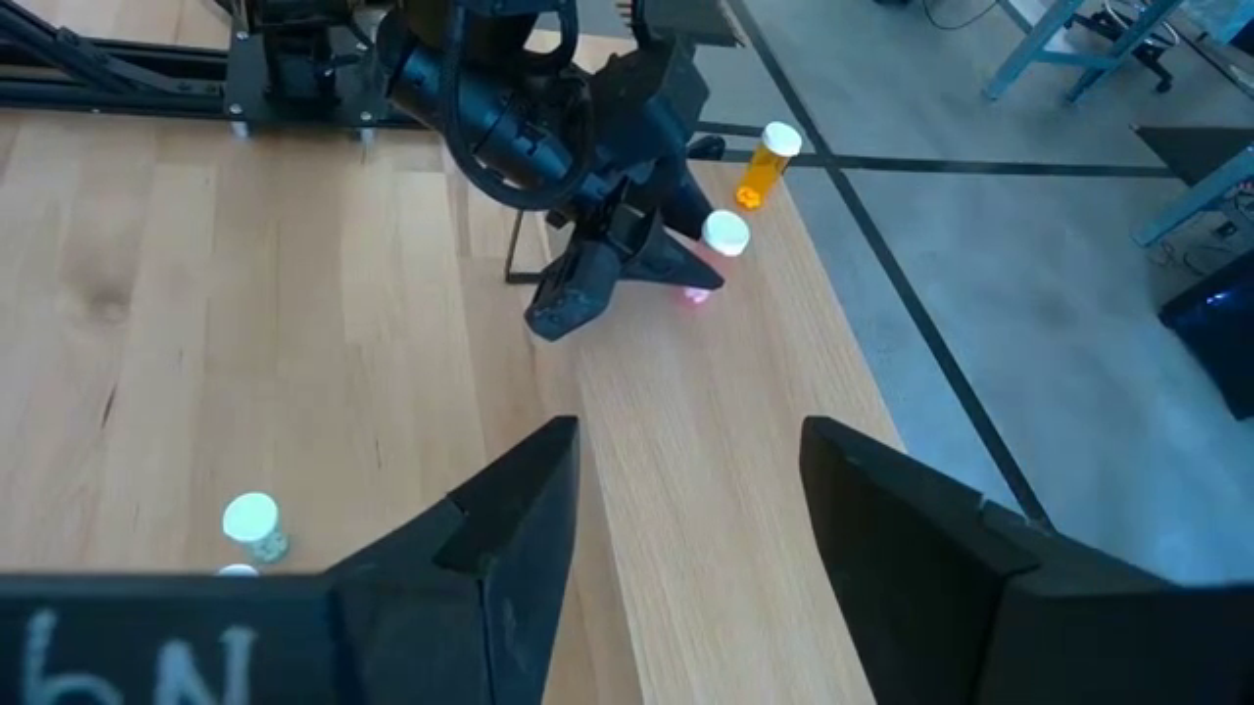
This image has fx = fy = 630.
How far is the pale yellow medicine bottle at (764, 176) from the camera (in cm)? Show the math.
Real size ≈ 6.8 cm
Opposite edges: (750, 208), (789, 125)
Size in pixels = √((789 − 750)² + (208 − 125)²) = 92 px
Distance = focal length × real size / size in pixels = 630 × 6.8 / 92 = 46.6 cm
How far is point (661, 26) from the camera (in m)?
0.298
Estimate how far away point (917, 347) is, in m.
1.901
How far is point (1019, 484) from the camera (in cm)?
170.6
